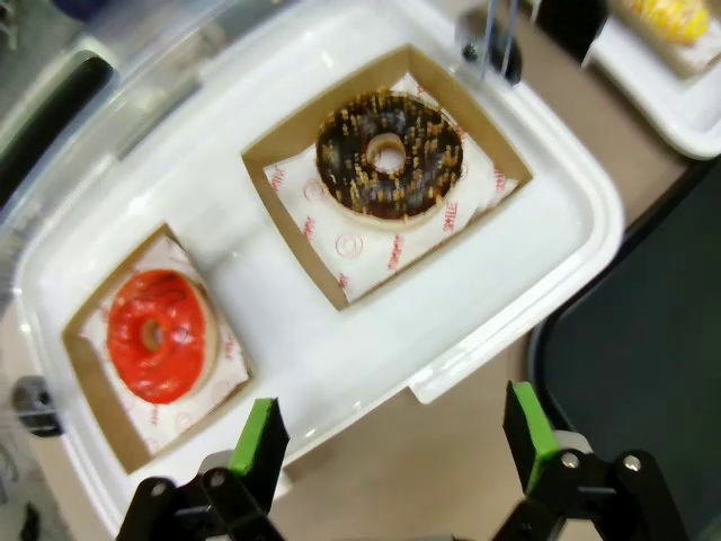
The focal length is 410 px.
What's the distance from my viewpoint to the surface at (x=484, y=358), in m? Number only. 0.23
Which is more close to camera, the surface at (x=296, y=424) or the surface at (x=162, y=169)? surface at (x=296, y=424)
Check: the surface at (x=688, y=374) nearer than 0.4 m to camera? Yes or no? yes
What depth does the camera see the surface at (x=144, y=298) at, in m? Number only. 0.25
